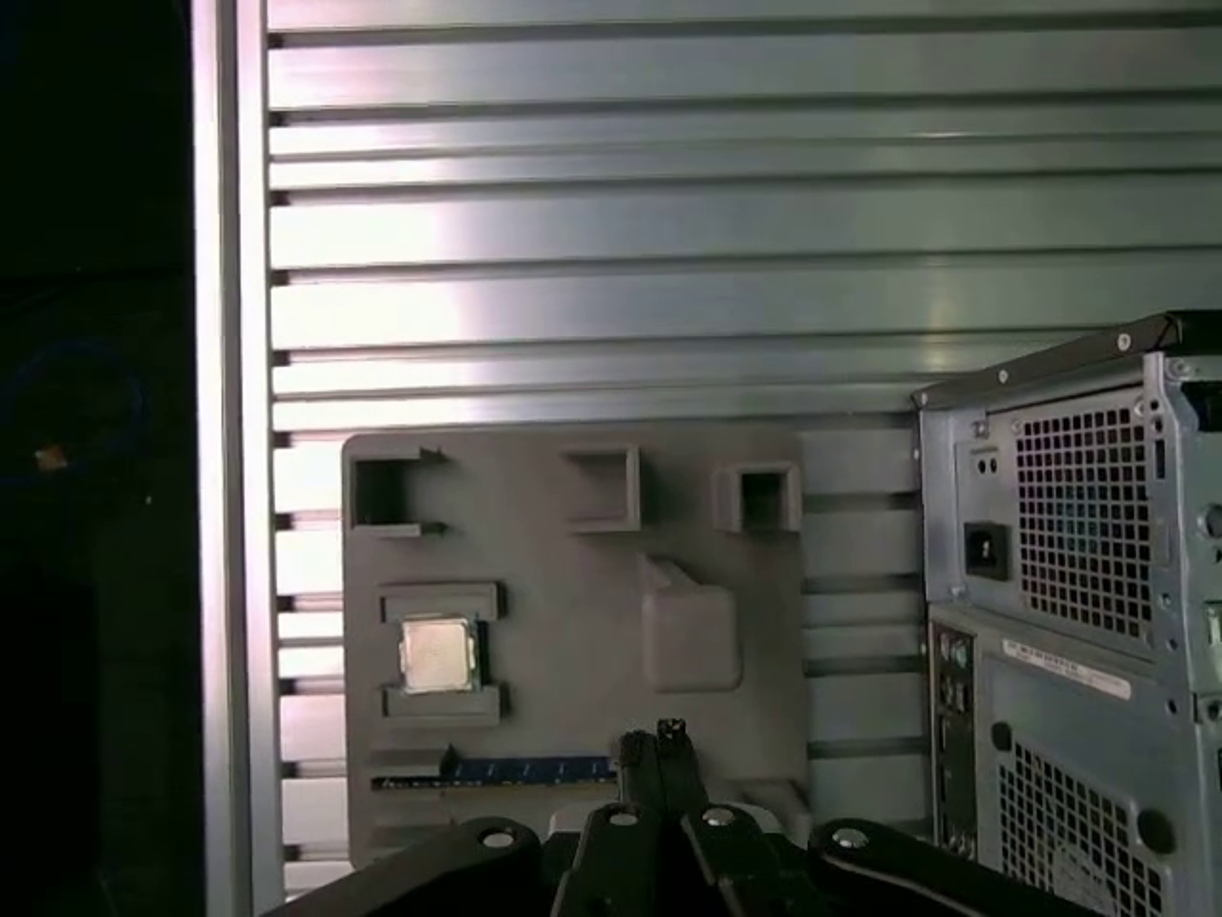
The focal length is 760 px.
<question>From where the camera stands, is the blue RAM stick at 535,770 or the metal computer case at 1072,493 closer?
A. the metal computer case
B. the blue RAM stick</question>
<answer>A. the metal computer case</answer>
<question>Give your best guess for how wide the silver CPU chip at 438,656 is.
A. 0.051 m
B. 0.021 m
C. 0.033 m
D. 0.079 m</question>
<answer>C. 0.033 m</answer>
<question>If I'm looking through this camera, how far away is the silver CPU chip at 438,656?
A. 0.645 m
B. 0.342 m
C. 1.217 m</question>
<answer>B. 0.342 m</answer>
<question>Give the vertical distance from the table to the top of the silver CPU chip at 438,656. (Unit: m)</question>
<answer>0.021 m</answer>
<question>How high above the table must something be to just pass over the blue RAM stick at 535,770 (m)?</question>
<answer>0.030 m</answer>
